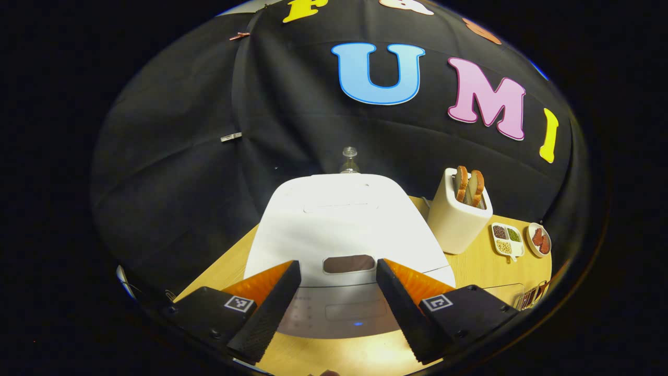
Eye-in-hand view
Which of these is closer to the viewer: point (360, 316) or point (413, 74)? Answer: Point (360, 316)
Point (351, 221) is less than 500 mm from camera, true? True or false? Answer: True
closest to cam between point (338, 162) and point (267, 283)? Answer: Point (267, 283)
